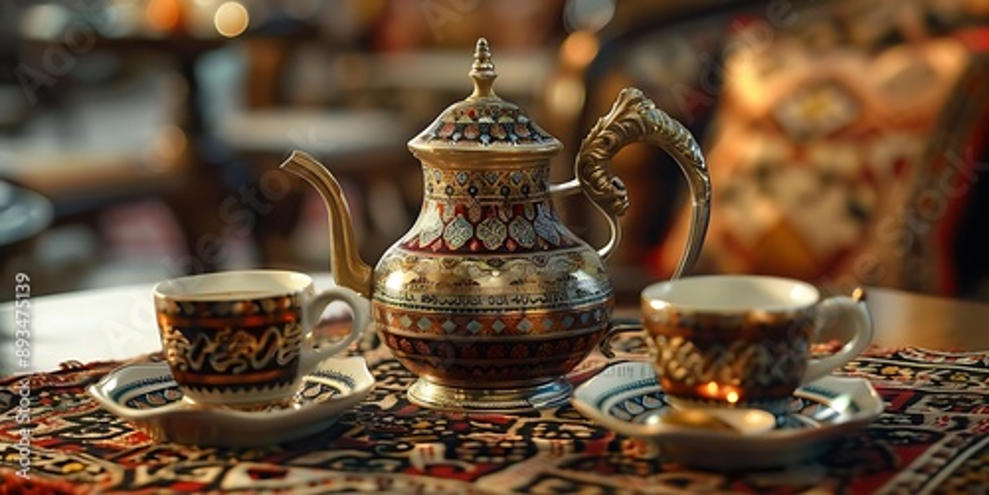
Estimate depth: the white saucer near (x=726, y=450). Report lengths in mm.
roughly 981 mm

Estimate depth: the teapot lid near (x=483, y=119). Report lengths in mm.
roughly 1110 mm

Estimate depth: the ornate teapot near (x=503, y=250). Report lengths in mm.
roughly 1093 mm

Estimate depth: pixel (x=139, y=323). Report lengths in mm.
roughly 1358 mm

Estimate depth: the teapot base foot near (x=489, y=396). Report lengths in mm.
roughly 1106 mm

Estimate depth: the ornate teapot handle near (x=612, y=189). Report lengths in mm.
roughly 1120 mm

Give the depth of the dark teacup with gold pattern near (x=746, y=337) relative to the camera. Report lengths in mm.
roughly 988 mm

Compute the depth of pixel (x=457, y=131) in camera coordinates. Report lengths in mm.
roughly 1108 mm

